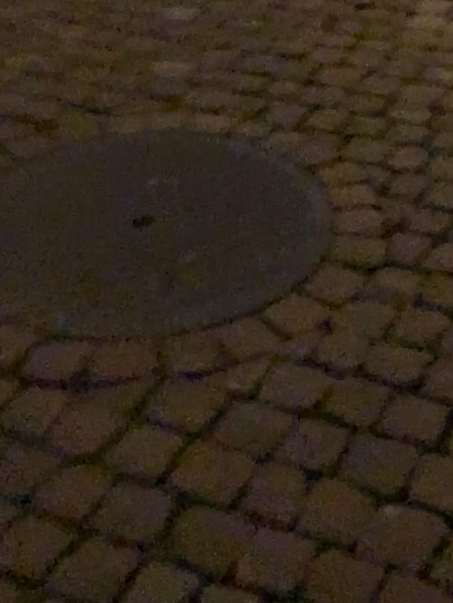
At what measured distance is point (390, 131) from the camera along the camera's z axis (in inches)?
101

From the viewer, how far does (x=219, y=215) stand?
90.6 inches

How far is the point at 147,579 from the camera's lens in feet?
5.21

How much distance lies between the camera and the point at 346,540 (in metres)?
1.62

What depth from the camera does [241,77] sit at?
2.82m

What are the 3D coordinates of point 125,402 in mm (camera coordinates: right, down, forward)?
(-155, 154, 1870)

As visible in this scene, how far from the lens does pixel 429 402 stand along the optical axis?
183 cm

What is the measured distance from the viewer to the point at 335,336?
1983mm

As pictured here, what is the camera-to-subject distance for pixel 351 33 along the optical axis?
3.03m

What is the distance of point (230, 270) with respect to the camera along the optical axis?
7.06ft

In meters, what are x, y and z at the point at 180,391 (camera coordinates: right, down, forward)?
(-0.07, 0.14, 1.89)
